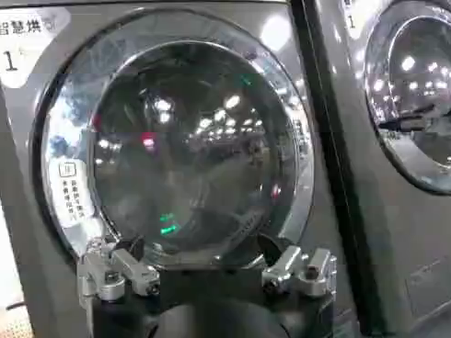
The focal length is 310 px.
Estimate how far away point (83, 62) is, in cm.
52.4
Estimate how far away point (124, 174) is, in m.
0.593
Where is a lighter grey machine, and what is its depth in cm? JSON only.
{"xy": [192, 177], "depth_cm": 64.5}
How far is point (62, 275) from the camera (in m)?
0.493
